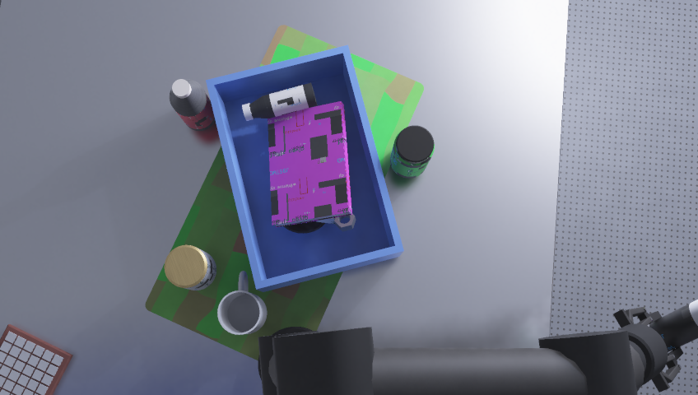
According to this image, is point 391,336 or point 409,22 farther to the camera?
point 409,22

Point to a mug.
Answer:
(242, 309)

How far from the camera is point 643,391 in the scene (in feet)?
7.530

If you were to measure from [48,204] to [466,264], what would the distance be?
2.586ft

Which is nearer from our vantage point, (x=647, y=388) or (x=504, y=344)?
(x=504, y=344)

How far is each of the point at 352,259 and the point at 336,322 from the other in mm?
164

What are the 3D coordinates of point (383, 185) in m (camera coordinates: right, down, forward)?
(0.061, -0.021, 1.392)

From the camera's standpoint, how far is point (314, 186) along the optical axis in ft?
4.586

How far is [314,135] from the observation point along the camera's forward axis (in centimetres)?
142.7

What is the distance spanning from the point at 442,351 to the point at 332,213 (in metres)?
0.570

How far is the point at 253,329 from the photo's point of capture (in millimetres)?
1382

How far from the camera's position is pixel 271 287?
1.416 meters

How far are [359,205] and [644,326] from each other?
617 mm

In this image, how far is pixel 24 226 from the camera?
1499 millimetres

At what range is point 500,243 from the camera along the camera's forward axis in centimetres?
150.0

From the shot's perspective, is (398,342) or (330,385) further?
(398,342)

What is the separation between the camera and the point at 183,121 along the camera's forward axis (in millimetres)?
1489

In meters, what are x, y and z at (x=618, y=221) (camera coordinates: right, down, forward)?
(0.795, 0.072, 2.371)
